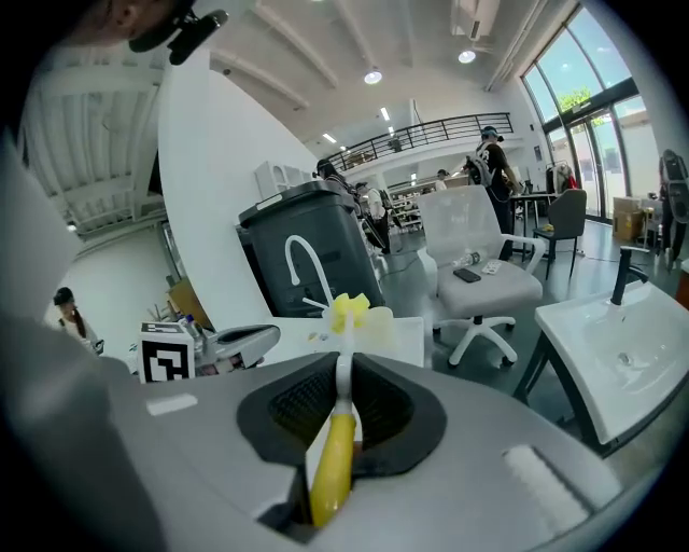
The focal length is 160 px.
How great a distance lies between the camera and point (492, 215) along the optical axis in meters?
0.71

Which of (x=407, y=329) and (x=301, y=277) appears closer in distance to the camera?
(x=407, y=329)

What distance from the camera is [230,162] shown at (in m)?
1.47

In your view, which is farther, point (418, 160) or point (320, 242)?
point (418, 160)

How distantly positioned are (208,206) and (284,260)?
16.92 inches

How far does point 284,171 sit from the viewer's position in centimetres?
195.0

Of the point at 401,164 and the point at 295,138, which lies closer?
the point at 295,138

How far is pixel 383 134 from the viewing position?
14.183 feet

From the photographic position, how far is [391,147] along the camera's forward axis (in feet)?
14.54

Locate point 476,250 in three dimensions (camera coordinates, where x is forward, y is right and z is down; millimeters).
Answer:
(761, 719, -130)

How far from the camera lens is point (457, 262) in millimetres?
771

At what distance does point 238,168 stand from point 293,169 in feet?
2.73

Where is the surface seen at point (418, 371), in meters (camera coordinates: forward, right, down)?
(0.071, 0.036, 0.049)

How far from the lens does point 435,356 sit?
80.3 cm

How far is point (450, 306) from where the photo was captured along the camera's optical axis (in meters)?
0.59

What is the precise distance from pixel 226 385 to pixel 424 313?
143.7 cm

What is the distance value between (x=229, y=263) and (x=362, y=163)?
5812 millimetres
